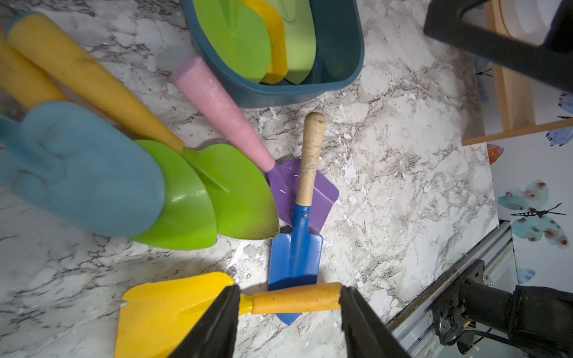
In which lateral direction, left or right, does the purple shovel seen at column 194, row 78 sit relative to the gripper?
left

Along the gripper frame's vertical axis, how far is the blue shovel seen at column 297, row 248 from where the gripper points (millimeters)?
down: 69 mm

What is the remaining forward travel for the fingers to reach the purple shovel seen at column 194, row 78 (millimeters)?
81 mm

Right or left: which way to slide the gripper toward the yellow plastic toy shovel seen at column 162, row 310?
left

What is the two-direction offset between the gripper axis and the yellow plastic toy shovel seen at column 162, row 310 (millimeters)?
left: 101 mm, then down: 68 mm

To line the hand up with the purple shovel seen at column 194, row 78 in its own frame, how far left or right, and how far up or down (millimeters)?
left: 61 mm, then up: 86 mm

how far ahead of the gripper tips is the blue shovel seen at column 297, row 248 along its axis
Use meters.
0.101 m

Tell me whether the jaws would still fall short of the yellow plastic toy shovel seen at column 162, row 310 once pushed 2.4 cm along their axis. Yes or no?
yes

